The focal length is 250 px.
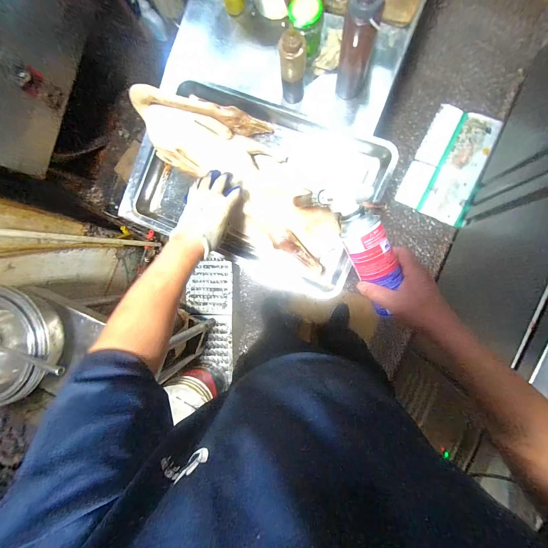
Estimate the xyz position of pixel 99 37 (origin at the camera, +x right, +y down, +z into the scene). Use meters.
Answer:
(-0.857, -1.163, 1.232)

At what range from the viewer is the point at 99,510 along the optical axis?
7.47 inches

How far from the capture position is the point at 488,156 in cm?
125.1

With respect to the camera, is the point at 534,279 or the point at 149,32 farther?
the point at 149,32

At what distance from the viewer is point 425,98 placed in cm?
135.5

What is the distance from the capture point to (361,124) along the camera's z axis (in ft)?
2.10

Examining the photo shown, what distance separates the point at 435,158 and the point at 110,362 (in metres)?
1.63

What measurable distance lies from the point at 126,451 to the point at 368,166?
0.69 meters

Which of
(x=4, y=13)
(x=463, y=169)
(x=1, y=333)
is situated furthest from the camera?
(x=463, y=169)

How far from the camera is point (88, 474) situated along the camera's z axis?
0.683ft

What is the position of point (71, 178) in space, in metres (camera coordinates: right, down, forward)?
(-1.166, -0.549, 1.446)

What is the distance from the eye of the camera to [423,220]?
1326 mm

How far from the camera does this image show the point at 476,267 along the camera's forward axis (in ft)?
3.29

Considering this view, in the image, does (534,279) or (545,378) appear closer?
(545,378)

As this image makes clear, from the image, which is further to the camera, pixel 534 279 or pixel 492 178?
pixel 492 178

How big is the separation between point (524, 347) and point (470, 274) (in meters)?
0.48

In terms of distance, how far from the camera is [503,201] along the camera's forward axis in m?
0.99

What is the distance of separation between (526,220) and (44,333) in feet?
5.12

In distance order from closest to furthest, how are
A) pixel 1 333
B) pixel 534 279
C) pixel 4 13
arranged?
pixel 534 279
pixel 1 333
pixel 4 13

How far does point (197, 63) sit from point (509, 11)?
1760 millimetres

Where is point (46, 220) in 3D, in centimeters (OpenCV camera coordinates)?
(-89.0, -20.7, 97.8)

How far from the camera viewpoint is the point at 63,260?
3.669 feet

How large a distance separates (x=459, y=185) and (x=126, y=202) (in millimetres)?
1538
